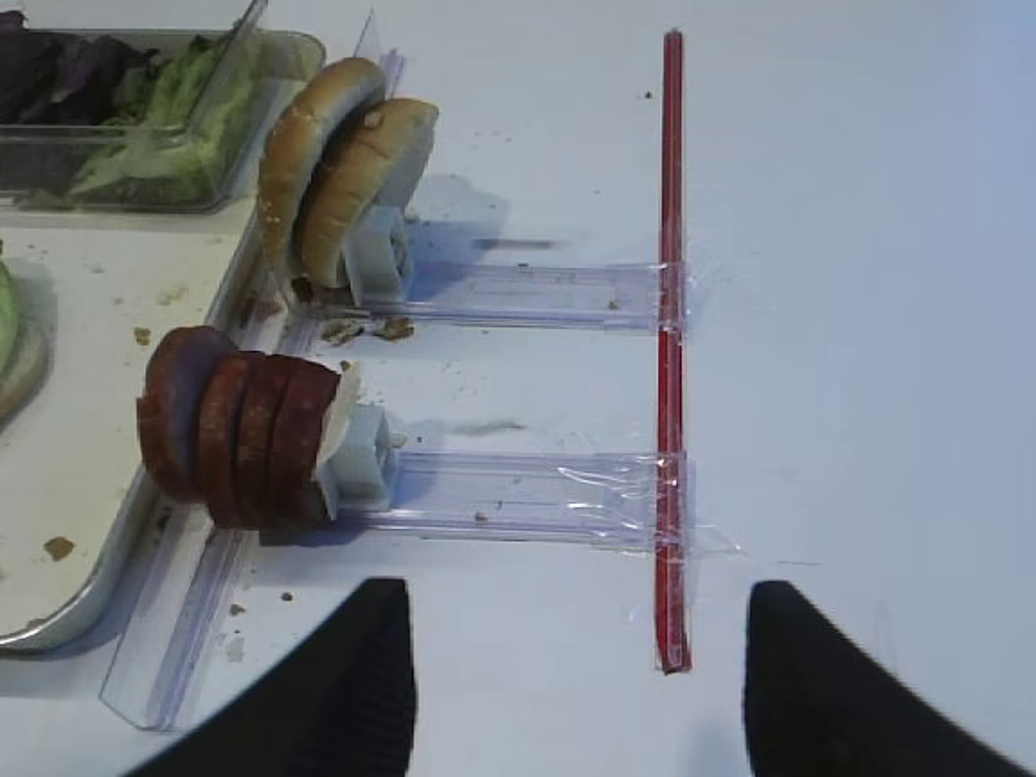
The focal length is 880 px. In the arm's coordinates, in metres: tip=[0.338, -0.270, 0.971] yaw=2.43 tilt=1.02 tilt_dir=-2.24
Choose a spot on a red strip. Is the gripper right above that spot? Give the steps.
Red strip: pixel (669, 344)
Going straight down, the gripper lands: below the picture
Offset right in the picture ~ 0.030 m
Offset up in the picture ~ 0.209 m
Picture right, in the arm's axes = (cos(yaw), sin(yaw)) = (cos(2.43), sin(2.43)) = (-0.757, 0.653)
Picture up, in the arm's axes = (-sin(yaw), cos(yaw)) = (-0.653, -0.757)
Move = offset right * picture right + offset up * picture up = 0.030 * (-0.757, 0.653) + 0.209 * (-0.653, -0.757) = (-0.159, -0.139) m
New position = tip + move = (0.338, -0.270) + (-0.159, -0.139) = (0.179, -0.409) m
Distance to move = sqrt((-0.159)**2 + (-0.139)**2) = 0.211 m
Lined up (within 0.02 m)? 0.211 >= 0.02, so no
